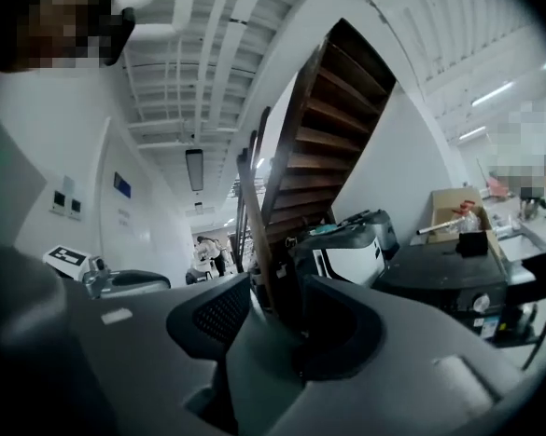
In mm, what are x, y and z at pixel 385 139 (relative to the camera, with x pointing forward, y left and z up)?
(1323, -1414, 977)

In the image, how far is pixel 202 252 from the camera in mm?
4150

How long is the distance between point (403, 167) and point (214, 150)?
8.664 feet

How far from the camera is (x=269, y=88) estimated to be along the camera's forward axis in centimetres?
90.6

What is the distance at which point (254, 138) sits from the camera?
1.50m

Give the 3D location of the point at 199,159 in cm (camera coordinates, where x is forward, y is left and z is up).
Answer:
(158.5, 93.8, 72.2)

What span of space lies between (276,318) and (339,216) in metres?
1.85

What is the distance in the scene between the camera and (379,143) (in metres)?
1.40

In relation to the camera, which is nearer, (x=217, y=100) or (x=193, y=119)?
(x=217, y=100)

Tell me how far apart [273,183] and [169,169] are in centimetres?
192.2

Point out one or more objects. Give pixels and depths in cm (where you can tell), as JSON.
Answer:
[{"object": "wooden staircase", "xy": [327, 149], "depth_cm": 139.1}, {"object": "dark machine", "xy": [457, 279]}, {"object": "black-and-white machine", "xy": [350, 251], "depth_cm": 83.7}]

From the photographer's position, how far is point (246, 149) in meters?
1.79

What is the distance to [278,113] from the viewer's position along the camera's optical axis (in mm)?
1184

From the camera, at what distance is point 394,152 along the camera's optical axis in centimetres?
128.4

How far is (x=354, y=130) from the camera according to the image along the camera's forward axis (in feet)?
4.40

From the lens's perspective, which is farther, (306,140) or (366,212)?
(366,212)

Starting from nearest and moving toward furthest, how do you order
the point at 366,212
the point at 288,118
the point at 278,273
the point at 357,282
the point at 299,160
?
the point at 357,282
the point at 288,118
the point at 299,160
the point at 366,212
the point at 278,273

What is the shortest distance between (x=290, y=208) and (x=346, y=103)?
1.48 m
